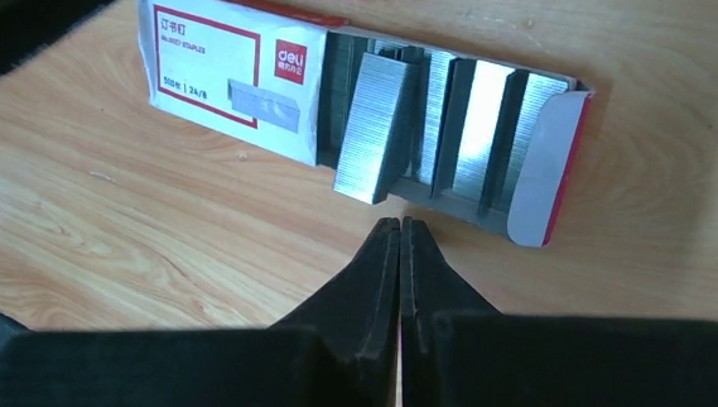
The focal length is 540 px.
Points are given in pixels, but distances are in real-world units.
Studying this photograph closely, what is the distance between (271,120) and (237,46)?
0.022 m

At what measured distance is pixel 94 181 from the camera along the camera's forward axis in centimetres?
23.3

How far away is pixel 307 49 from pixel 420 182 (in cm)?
4.4

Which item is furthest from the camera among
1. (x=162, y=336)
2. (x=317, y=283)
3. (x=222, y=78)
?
(x=317, y=283)

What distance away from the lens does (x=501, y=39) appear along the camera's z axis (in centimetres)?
12.0

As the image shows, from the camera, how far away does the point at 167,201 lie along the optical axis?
211mm

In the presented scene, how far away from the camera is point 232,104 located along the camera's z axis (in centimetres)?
15.6

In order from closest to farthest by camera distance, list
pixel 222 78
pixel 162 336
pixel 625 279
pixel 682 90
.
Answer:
1. pixel 162 336
2. pixel 682 90
3. pixel 625 279
4. pixel 222 78

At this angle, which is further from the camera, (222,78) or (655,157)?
(222,78)

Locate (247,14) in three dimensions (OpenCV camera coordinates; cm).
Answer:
(-2.9, -5.0, 14.2)

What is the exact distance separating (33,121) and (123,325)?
10.0 centimetres

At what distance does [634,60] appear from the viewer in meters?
0.106

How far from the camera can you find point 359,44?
131 mm

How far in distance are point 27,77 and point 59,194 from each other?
0.052m

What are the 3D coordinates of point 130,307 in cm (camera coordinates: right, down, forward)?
(-10.2, 4.6, 25.6)

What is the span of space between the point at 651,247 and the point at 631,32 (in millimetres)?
48

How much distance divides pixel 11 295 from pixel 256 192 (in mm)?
221

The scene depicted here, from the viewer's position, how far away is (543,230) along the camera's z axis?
118mm

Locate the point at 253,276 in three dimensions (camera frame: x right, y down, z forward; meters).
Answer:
(-0.037, 0.026, 0.199)

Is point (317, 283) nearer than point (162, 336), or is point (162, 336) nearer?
point (162, 336)

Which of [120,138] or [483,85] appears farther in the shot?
[120,138]

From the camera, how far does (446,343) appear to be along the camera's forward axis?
0.112 ft

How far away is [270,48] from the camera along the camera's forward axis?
0.465 feet
